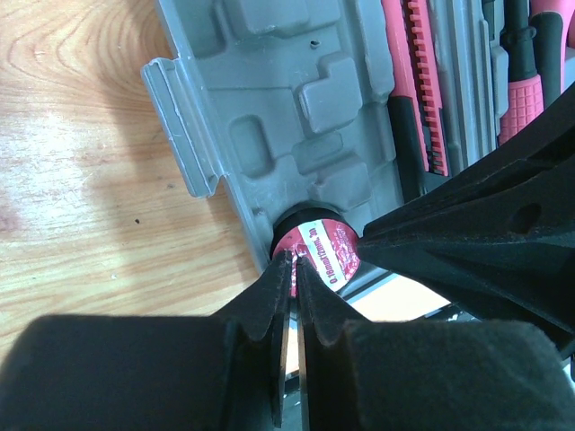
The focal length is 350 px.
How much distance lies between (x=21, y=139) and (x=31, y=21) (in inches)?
1.48

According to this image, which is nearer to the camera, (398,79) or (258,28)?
(258,28)

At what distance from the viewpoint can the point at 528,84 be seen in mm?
183

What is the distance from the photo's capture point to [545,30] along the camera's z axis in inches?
7.18

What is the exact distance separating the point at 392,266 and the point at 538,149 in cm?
6.9

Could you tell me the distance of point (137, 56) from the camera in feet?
0.41

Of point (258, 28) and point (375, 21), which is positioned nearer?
point (258, 28)

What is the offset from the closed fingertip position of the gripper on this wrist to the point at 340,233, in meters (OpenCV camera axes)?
(0.021, -0.012, 0.003)

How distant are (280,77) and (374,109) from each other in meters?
0.05

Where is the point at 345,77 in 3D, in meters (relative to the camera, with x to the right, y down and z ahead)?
(0.021, -0.058, 0.143)

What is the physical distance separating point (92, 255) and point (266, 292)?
0.08m

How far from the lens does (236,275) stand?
16.4 centimetres

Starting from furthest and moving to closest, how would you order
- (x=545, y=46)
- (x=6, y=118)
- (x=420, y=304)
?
(x=420, y=304) → (x=545, y=46) → (x=6, y=118)

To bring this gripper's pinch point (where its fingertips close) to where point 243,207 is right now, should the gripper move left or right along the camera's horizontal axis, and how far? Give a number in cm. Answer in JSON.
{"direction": "left", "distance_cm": 1.8}

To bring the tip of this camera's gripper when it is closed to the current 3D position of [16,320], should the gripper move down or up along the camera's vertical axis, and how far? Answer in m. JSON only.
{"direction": "down", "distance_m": 0.020}

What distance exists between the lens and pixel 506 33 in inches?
7.02

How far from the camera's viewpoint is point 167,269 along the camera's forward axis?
0.15 m

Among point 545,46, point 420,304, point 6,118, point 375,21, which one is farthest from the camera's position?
point 420,304

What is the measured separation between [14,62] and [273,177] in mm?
95

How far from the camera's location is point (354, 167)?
0.16 m

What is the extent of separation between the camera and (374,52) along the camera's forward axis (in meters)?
0.15

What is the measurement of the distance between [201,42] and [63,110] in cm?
5.4

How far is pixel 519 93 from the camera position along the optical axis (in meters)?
0.18

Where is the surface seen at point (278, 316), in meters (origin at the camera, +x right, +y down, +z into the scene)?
(-0.004, 0.024, 0.085)

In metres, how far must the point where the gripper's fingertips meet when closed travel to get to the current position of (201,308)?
0.05

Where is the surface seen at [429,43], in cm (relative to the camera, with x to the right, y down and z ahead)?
(6.1, -7.8, 15.5)
